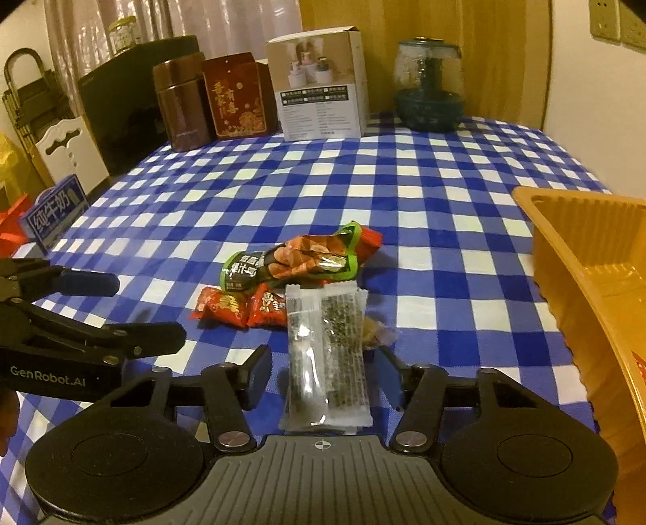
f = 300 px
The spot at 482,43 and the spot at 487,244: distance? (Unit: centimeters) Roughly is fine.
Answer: About 47 centimetres
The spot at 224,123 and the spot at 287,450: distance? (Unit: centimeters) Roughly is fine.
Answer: About 57 centimetres
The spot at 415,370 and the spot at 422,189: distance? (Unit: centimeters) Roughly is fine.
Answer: About 27 centimetres
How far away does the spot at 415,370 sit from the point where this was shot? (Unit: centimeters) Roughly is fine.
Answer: About 9 centimetres
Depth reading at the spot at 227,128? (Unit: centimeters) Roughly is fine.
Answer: About 50 centimetres
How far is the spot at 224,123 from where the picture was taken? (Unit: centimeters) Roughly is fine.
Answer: About 49 centimetres
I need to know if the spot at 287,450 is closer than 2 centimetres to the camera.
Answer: No
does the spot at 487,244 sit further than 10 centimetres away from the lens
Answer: Yes
